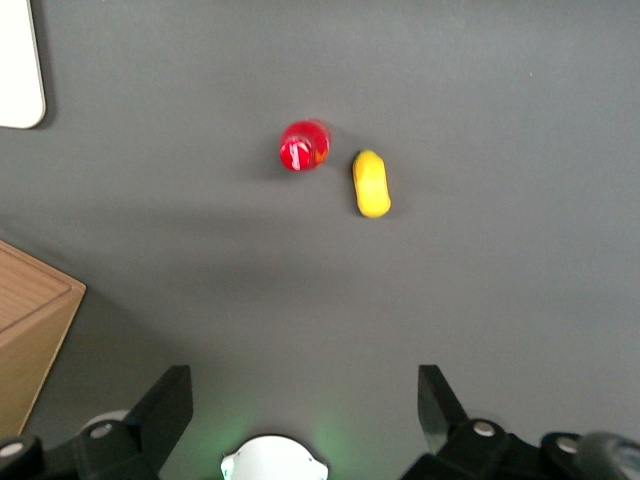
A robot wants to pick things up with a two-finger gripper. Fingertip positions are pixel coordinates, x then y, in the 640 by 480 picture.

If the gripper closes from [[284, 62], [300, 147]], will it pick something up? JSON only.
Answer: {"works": false, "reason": "finger_hits_object"}

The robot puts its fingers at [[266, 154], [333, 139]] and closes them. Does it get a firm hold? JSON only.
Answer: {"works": true}

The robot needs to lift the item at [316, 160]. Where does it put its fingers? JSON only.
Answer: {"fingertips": [[300, 114], [303, 181]]}

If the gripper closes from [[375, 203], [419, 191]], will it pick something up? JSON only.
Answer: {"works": false, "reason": "finger_hits_object"}

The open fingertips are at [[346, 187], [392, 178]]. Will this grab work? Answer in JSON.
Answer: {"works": true}

